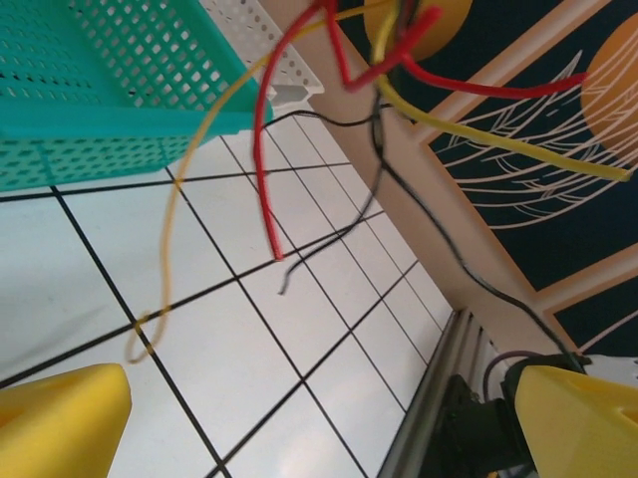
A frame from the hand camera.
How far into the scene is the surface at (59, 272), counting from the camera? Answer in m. 0.228 m
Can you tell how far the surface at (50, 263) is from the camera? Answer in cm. 22.7 cm
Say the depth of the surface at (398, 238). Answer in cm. 64.8 cm
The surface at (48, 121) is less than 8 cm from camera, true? no
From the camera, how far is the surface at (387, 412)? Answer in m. 0.375 m
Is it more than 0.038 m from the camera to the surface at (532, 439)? yes
